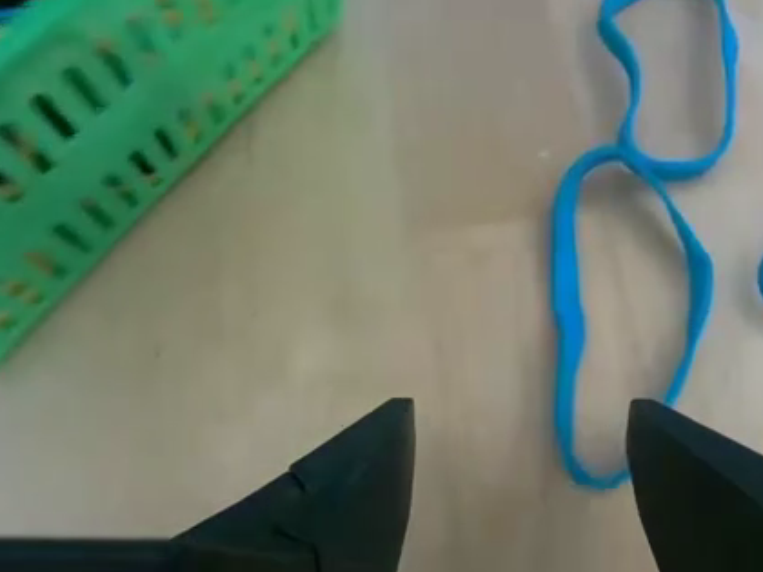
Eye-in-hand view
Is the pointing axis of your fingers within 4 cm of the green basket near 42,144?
No.
